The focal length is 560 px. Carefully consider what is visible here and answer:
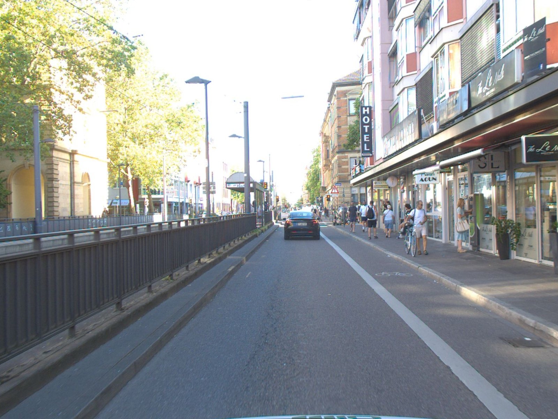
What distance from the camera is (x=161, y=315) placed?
24.4 ft

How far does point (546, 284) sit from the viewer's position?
9895 mm

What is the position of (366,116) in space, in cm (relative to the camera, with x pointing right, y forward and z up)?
(539, 3454, 544)

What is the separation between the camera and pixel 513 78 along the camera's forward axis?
448 inches

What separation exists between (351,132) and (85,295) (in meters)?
55.1

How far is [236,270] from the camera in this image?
13745mm

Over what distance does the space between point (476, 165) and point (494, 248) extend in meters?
2.87

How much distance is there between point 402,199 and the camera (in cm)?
2944

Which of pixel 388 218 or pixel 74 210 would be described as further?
pixel 74 210

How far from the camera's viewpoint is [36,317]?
457cm

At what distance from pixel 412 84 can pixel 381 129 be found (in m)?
7.15

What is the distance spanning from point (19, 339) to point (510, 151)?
42.8 feet

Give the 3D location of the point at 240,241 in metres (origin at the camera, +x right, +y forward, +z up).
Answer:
(-1.40, 20.89, -1.11)

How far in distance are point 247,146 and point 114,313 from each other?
21961 millimetres

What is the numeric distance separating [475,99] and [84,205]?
44172 mm

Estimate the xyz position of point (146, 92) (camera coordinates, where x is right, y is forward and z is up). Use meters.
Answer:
(-14.23, 61.48, 12.06)

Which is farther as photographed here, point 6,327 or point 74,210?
point 74,210

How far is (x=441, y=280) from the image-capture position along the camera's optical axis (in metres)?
12.0

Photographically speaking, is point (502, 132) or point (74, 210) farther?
point (74, 210)

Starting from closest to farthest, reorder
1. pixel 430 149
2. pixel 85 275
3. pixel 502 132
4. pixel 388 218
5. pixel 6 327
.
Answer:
pixel 6 327 → pixel 85 275 → pixel 502 132 → pixel 430 149 → pixel 388 218

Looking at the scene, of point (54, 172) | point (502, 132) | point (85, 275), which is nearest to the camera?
point (85, 275)

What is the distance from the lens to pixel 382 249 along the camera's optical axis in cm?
2047

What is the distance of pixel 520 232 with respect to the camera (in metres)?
13.8
